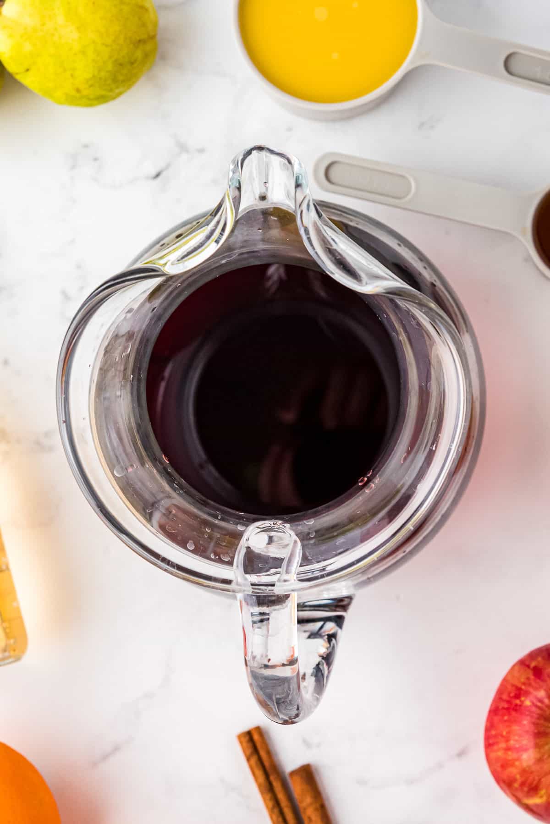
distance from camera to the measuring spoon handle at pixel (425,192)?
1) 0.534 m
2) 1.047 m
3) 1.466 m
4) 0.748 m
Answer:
1
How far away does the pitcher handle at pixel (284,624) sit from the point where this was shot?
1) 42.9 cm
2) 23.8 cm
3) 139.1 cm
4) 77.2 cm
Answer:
1
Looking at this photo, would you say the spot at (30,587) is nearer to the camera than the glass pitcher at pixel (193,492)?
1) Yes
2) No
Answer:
2
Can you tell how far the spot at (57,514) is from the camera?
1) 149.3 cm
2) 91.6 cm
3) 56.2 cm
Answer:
3
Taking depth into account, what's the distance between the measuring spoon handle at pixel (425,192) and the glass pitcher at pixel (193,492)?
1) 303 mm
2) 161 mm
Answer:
2
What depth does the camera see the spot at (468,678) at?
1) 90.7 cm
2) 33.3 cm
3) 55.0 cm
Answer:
3
